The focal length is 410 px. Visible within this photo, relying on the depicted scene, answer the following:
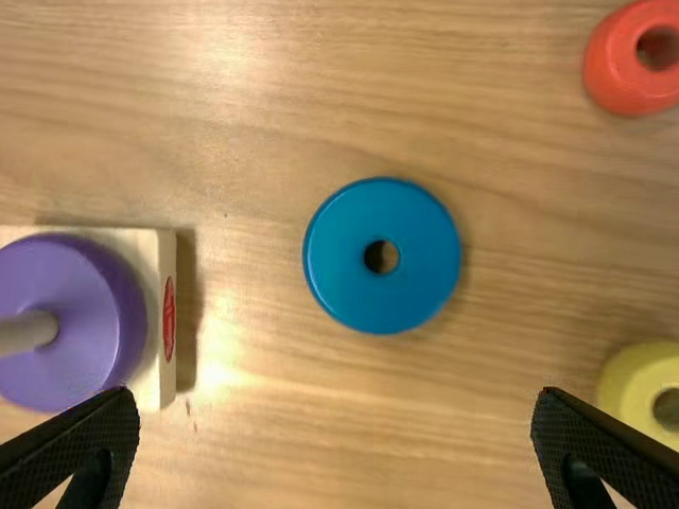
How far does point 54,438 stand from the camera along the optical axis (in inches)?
2.67

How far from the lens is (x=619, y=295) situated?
7.06 inches

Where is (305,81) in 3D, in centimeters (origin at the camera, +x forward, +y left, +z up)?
(18.9, 1.3, 8.1)

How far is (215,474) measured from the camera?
8.11 inches

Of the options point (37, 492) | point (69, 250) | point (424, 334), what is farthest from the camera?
point (424, 334)

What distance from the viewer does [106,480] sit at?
8.2 cm

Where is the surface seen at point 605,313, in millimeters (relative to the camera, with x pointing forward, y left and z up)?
(180, -121, -25)

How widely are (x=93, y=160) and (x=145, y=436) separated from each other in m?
0.143

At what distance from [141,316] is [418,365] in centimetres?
12.6

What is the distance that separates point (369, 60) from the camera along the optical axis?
0.609 feet

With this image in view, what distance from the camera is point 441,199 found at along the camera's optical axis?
0.186 meters

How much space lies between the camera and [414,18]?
182 millimetres

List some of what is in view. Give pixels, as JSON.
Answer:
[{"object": "orange ring", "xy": [619, 77]}, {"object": "yellow ring", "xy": [628, 384]}, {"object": "dark blue ring", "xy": [334, 258]}]

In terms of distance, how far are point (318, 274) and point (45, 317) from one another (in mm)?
112

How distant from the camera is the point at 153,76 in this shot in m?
0.198

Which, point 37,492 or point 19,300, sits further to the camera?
point 19,300

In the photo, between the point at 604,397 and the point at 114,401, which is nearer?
the point at 114,401

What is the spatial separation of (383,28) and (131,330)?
0.564 ft
